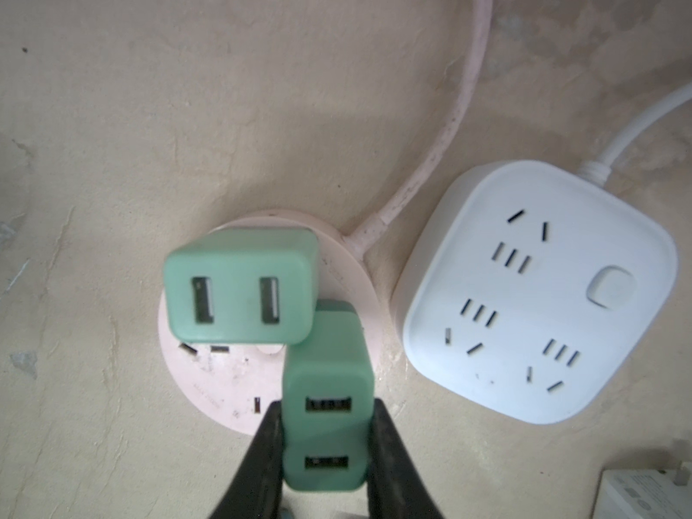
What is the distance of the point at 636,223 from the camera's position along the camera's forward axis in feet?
0.41

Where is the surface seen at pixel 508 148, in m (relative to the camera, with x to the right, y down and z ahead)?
(0.076, -0.049, 0.144)

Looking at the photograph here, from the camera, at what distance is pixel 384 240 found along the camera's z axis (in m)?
0.15

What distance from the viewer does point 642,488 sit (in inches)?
7.10

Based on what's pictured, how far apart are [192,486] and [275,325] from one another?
0.17 meters

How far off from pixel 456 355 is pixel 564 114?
11.5 centimetres

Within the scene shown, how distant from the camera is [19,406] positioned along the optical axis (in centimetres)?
16.2

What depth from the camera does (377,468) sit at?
7.3cm

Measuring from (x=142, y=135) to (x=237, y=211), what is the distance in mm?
55

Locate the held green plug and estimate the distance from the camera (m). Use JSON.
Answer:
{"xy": [325, 405], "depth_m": 0.080}

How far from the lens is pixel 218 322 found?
7.8cm

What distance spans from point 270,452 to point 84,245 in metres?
0.15

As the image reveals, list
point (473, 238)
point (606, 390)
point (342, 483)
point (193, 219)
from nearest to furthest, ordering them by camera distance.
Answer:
point (342, 483)
point (473, 238)
point (193, 219)
point (606, 390)

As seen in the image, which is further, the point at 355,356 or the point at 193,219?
the point at 193,219

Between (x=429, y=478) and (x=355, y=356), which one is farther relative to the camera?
(x=429, y=478)

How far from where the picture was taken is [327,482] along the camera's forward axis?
0.08 m

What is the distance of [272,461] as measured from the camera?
0.233ft

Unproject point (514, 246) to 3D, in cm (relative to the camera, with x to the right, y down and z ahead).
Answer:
(6.7, -0.5, 12.3)
